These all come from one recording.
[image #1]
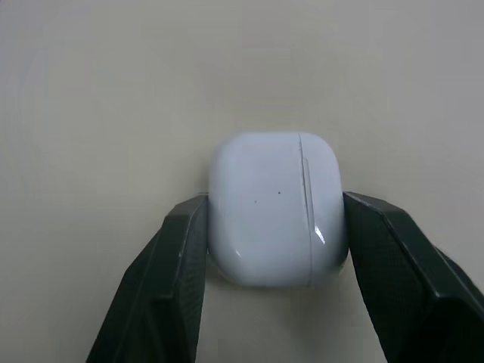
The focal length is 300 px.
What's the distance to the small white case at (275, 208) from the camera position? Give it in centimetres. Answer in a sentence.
In this image, the depth of the small white case at (275, 208) is roughly 8.8 centimeters.
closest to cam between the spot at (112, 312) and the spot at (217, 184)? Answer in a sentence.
In this photo, of the spot at (112, 312) and the spot at (217, 184), the one closer to the camera is the spot at (112, 312).
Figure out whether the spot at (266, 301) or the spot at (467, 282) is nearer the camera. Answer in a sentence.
Between the spot at (266, 301) and the spot at (467, 282), the nearer to the camera turns out to be the spot at (467, 282).
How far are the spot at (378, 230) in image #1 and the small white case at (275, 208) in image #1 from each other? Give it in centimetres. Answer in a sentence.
From the spot at (378, 230) in image #1 to the small white case at (275, 208) in image #1 it is 2.9 centimeters.
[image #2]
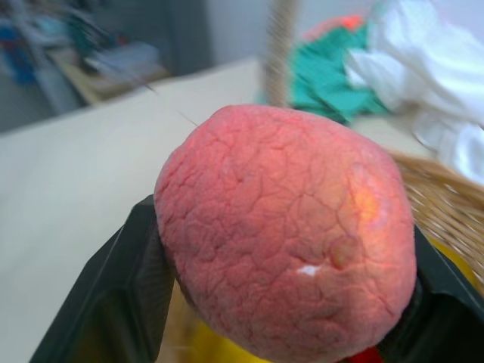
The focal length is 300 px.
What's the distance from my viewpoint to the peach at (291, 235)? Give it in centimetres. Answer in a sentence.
From where the picture was taken, the peach at (291, 235) is about 5.5 centimeters away.
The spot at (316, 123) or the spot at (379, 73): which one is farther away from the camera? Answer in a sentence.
Out of the spot at (316, 123) and the spot at (379, 73), the one further from the camera is the spot at (379, 73).
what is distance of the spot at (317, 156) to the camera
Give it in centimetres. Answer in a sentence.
Measured from the camera, the spot at (317, 156) is 6.0 centimeters away.
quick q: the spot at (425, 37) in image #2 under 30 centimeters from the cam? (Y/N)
N
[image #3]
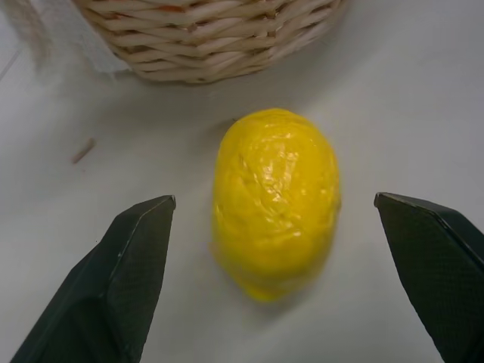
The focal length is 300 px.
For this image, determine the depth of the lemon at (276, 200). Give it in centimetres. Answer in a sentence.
From where the picture was taken, the lemon at (276, 200) is about 9.2 centimeters away.
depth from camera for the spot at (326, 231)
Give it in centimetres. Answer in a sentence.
The distance between the camera and the spot at (326, 231) comes out to 9.5 centimeters.
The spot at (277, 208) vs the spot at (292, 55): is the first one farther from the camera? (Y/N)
N
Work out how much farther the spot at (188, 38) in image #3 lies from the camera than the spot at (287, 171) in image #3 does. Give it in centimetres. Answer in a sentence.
From the viewpoint, the spot at (188, 38) in image #3 is farther than the spot at (287, 171) in image #3 by approximately 3.6 centimeters.
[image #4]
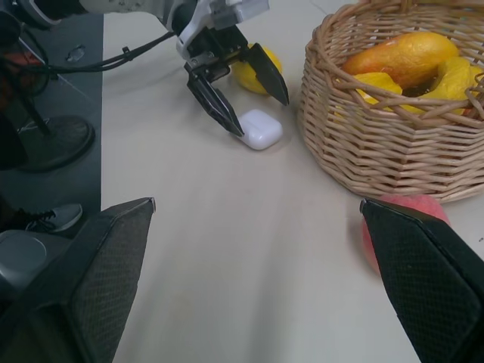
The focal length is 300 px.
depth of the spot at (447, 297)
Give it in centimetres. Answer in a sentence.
From where the picture was taken, the spot at (447, 297) is about 6.1 centimeters away.
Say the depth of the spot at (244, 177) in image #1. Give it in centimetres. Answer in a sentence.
Seen from the camera, the spot at (244, 177) in image #1 lies at a depth of 9.3 centimeters.
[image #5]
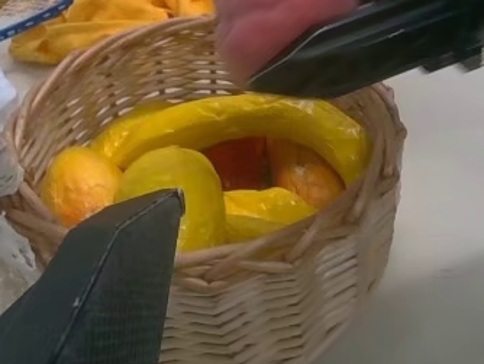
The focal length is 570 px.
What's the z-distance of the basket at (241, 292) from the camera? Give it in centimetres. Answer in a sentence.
Along the camera's viewing axis, the basket at (241, 292) is 22.6 centimeters out.
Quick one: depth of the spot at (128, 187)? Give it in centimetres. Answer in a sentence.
In camera coordinates, the spot at (128, 187) has a depth of 29.2 centimeters.
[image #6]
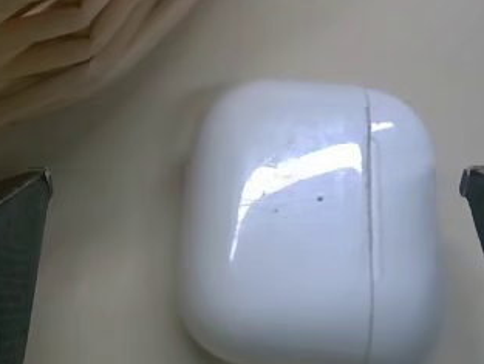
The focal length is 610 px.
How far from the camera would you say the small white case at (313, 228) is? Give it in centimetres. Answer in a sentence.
In camera coordinates, the small white case at (313, 228) has a depth of 10.1 centimeters.
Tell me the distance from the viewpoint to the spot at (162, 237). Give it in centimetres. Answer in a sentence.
The camera sees the spot at (162, 237) at a depth of 11.7 centimeters.
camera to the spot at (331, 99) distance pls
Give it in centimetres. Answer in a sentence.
Seen from the camera, the spot at (331, 99) lies at a depth of 11.3 centimeters.
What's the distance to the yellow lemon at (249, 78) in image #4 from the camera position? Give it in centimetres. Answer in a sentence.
The distance between the camera and the yellow lemon at (249, 78) in image #4 comes out to 35.3 centimeters.
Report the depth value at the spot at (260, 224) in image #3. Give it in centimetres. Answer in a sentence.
The z-distance from the camera to the spot at (260, 224) in image #3 is 9.1 centimeters.
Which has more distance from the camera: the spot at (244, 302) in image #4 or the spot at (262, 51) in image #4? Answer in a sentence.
As for the spot at (262, 51) in image #4 and the spot at (244, 302) in image #4, the farther away is the spot at (262, 51) in image #4.
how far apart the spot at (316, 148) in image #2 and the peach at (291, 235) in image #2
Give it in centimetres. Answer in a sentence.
The peach at (291, 235) in image #2 lies at a distance from the spot at (316, 148) in image #2 of about 1.9 centimeters.
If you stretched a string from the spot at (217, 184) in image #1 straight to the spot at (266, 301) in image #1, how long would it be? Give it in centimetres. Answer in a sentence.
The spot at (217, 184) in image #1 and the spot at (266, 301) in image #1 are 3.9 centimeters apart.
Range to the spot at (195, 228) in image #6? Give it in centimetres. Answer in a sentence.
The spot at (195, 228) in image #6 has a depth from the camera of 10.6 centimeters.
